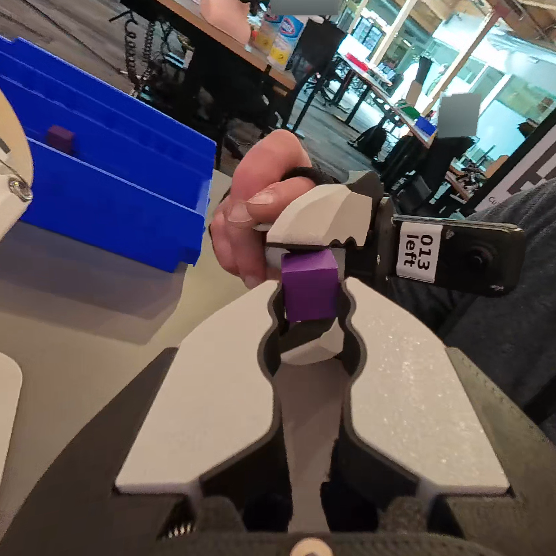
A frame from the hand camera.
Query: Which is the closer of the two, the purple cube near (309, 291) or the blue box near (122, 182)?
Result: The purple cube
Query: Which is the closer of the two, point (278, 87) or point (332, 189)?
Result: Point (332, 189)
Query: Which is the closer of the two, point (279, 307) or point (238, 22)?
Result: Point (279, 307)
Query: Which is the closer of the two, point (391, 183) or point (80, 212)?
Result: Point (80, 212)
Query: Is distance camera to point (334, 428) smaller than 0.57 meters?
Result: Yes
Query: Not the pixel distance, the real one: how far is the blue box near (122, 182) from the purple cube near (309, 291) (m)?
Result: Around 0.315 meters
